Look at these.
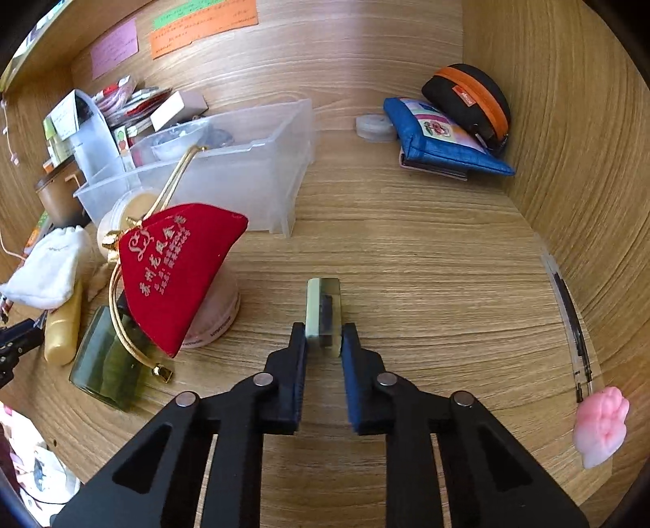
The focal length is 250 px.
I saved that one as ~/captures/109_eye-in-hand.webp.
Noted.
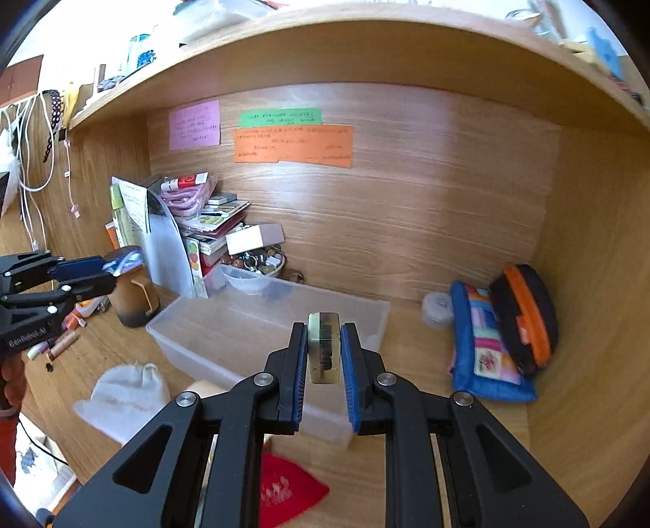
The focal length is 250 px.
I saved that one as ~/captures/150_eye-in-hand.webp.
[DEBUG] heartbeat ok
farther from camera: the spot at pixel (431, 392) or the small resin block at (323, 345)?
the spot at pixel (431, 392)
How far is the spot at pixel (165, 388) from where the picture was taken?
0.209 meters
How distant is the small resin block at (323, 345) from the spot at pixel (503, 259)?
0.365 meters
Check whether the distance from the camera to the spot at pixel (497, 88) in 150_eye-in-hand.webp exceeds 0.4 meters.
no
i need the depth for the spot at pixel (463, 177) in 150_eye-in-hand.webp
0.297 meters
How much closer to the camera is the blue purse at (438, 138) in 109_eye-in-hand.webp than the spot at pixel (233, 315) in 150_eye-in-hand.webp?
0.181 meters
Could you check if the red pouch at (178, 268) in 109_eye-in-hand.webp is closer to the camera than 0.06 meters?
no
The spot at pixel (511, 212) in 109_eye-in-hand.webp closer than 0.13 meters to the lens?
no
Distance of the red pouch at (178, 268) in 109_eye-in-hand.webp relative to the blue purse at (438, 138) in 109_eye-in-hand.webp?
0.241 meters
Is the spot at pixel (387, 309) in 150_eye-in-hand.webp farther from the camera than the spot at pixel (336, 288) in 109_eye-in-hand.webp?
yes
